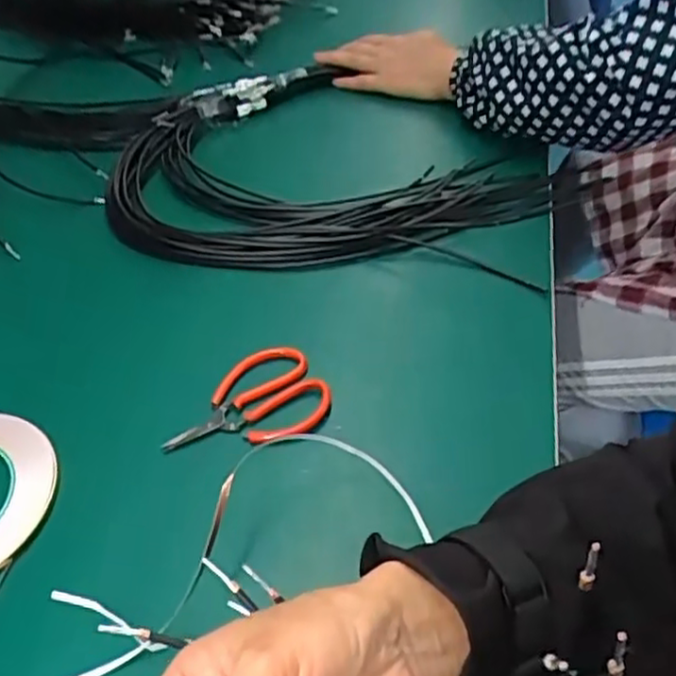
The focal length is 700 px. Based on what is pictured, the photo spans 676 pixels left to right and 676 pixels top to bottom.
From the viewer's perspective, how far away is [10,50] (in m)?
0.96

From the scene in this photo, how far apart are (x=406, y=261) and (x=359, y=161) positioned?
0.801ft

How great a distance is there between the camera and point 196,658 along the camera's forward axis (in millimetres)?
260

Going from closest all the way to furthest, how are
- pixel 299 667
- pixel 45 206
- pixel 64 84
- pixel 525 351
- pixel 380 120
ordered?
pixel 299 667 < pixel 525 351 < pixel 45 206 < pixel 380 120 < pixel 64 84

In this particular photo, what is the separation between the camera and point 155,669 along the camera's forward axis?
0.37 m

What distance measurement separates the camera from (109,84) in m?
0.85

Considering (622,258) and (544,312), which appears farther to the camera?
(622,258)

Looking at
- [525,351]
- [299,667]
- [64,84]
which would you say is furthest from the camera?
[64,84]

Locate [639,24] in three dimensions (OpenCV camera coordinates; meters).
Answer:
(0.225, -0.234, 0.521)

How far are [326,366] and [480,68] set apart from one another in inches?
12.70

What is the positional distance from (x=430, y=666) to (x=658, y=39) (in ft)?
1.54

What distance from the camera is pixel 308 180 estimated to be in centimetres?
80.2

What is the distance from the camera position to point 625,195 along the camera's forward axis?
1.02 m

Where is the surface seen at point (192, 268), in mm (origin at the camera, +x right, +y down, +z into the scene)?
(-124, -59, 592)

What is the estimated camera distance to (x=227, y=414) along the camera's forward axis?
1.562 feet

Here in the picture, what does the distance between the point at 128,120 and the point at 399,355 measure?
0.41 m

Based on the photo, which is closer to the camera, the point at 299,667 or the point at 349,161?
the point at 299,667

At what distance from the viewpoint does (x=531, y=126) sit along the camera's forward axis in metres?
0.61

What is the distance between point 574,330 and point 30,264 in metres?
0.56

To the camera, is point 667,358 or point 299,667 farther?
point 667,358

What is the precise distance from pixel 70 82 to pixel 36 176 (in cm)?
26.5

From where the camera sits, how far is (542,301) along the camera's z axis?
0.53 meters

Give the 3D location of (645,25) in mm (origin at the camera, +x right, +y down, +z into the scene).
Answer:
(228, -233, 519)
